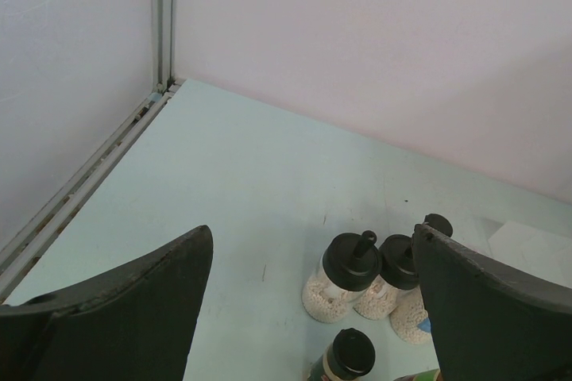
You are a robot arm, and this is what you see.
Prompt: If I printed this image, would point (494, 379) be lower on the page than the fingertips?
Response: yes

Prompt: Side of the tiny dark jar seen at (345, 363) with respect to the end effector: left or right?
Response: right

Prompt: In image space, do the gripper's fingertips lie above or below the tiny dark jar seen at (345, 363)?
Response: above

